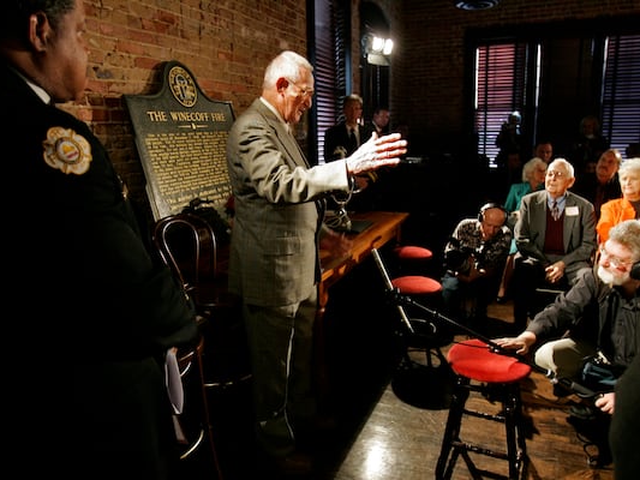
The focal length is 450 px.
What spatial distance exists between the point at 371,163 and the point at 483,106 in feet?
24.1

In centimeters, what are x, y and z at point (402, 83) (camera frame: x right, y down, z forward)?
(154, -292, 836)

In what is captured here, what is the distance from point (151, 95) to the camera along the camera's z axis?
2698mm

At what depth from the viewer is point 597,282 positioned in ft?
7.96

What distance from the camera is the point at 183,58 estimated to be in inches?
120

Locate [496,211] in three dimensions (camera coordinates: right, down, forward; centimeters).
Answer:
(144, -23, 364)

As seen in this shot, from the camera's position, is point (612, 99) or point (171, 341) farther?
point (612, 99)

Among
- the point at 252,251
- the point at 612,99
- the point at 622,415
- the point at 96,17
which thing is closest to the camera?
the point at 622,415

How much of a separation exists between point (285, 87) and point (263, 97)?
5.2 inches

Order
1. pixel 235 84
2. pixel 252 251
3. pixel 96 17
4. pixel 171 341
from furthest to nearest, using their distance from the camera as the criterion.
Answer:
pixel 235 84
pixel 96 17
pixel 252 251
pixel 171 341

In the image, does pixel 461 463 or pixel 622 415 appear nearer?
pixel 622 415

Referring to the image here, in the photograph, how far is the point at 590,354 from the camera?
2.45 m

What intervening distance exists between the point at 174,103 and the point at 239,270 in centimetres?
139

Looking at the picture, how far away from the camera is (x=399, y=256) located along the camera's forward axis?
3.45m

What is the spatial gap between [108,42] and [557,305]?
2.84 m

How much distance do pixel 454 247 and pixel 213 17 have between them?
2.56m

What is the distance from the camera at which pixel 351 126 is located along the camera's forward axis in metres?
5.03

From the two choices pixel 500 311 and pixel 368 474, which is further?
pixel 500 311

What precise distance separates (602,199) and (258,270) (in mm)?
3857

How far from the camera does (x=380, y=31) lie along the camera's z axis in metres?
7.00

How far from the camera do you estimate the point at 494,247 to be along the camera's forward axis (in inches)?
145

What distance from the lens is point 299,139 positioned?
477cm

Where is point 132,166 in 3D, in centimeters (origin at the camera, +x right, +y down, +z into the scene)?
(-110, -43, 267)
